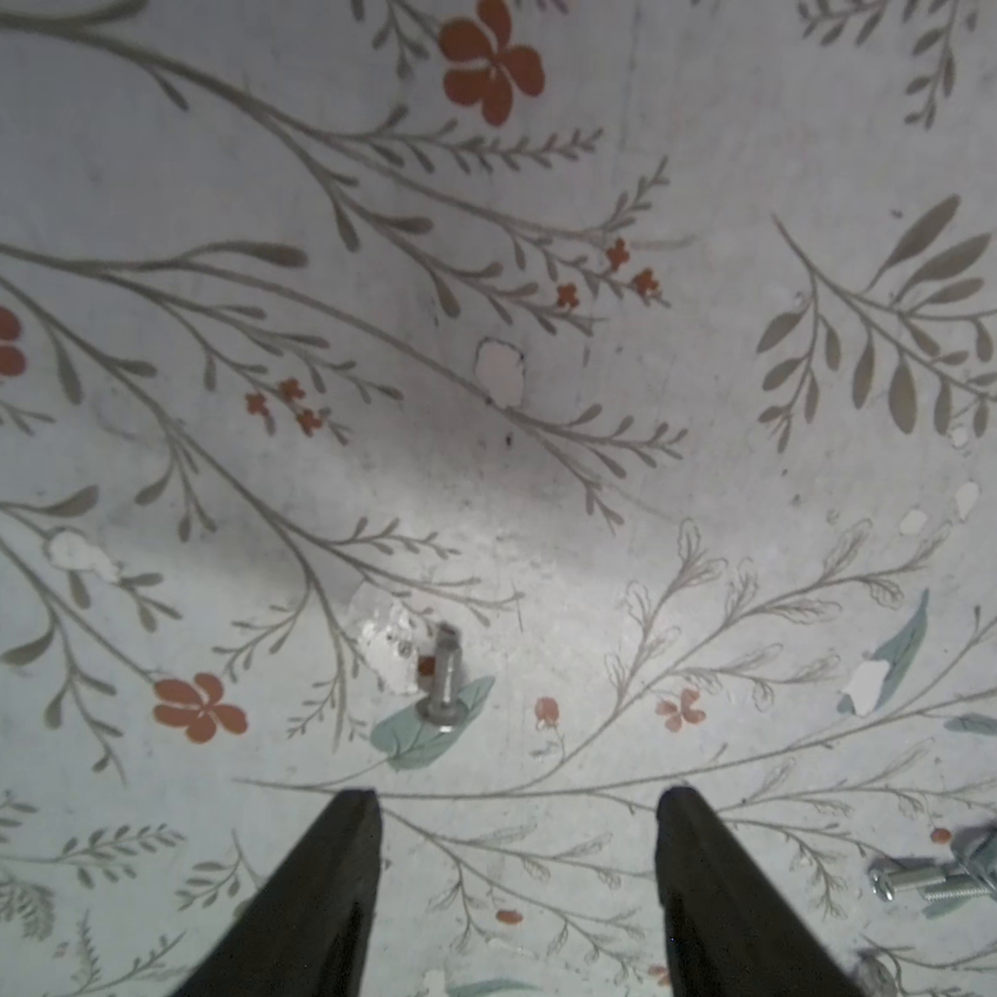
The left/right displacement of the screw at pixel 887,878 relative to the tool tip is 10.7 cm to the right.
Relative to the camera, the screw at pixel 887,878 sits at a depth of 16.9 cm.
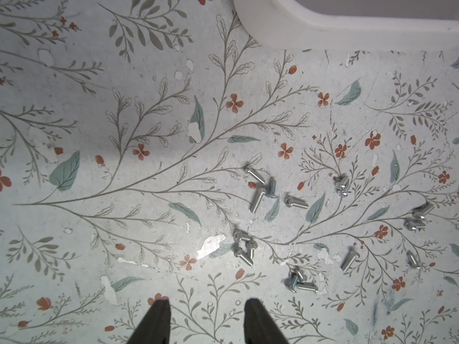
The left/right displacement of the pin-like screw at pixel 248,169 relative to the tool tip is 3.1 cm to the right.
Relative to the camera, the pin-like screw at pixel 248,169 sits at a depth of 18.8 cm.
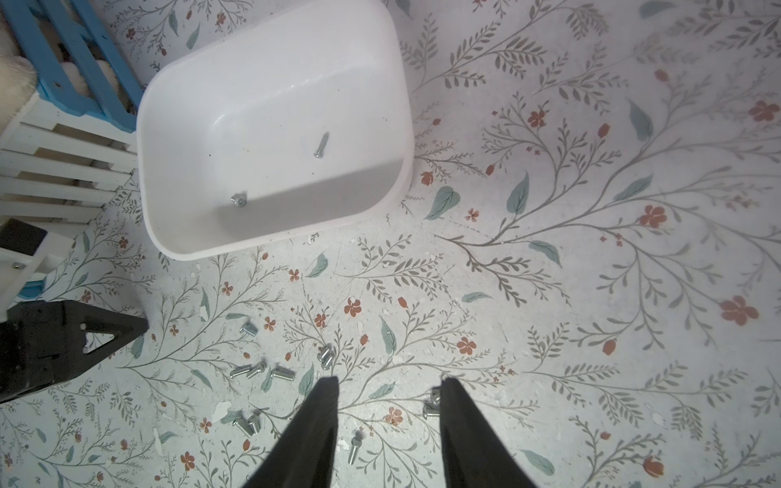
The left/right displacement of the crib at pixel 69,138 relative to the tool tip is 31.4 cm to the left.
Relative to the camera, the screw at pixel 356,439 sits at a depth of 25.0 cm.
